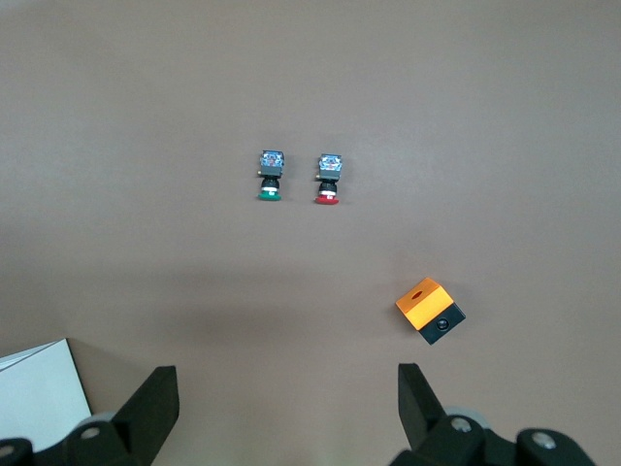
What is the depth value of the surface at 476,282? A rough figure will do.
65 cm
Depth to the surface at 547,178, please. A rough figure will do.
63 cm
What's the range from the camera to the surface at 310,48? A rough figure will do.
62 cm
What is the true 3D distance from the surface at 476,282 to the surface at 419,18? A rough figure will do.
45 cm
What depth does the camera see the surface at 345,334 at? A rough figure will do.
66 cm
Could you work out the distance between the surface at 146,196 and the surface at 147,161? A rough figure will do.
6 cm
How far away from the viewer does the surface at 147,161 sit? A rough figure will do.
64 cm
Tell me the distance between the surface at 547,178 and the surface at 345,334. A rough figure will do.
43 cm
